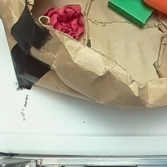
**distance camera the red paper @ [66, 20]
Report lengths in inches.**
11.8 inches from the camera.

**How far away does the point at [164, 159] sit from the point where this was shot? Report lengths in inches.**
10.8 inches, roughly.

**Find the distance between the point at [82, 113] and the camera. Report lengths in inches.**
It's about 11.1 inches away.

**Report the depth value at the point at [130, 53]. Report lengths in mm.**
299 millimetres or so.

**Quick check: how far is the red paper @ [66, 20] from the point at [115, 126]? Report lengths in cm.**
Around 16.4 centimetres.

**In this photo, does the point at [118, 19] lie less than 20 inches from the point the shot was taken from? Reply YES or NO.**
YES

